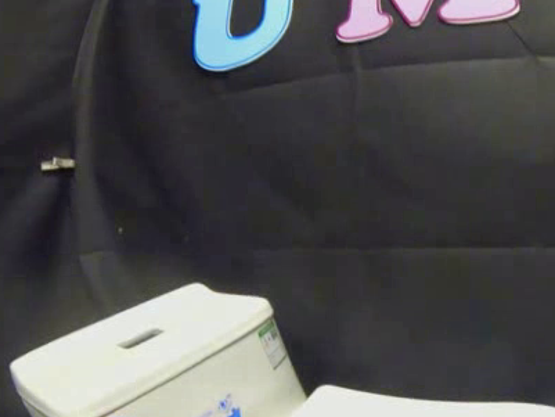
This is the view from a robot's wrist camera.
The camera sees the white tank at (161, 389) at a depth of 19.5in.
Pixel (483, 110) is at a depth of 29.6in.
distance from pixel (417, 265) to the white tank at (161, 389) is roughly 23.6in
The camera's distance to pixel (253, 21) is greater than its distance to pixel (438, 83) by 8.1in.
